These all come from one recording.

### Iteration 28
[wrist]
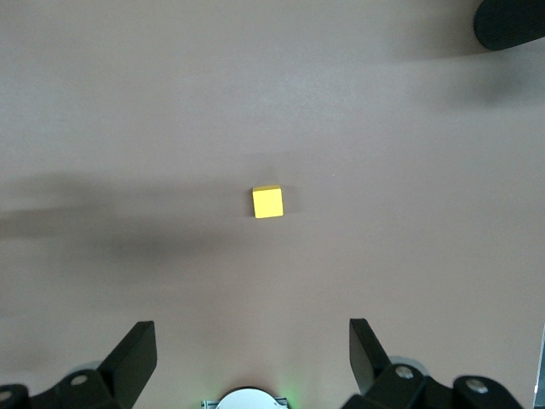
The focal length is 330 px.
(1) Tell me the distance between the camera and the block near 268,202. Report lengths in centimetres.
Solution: 57.8 cm
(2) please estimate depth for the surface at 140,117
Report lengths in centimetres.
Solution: 58.0 cm
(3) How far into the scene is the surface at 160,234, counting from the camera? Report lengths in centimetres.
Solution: 63.0 cm

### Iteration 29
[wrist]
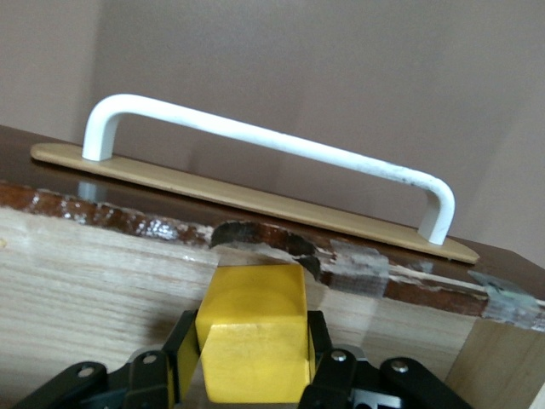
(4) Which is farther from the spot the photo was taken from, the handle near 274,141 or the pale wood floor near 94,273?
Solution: the pale wood floor
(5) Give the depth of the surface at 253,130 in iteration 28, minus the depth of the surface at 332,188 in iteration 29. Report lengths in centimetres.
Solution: 29.5 cm
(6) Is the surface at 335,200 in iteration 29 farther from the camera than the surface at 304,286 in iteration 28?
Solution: nope
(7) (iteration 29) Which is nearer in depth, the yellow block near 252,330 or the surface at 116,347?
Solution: the yellow block near 252,330
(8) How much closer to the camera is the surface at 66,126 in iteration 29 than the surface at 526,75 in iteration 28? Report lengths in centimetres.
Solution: 32.4 cm
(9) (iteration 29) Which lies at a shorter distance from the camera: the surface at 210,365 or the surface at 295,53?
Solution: the surface at 210,365
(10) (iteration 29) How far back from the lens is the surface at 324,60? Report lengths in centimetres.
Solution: 26.5 cm
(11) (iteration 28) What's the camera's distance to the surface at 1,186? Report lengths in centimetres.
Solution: 59.4 cm
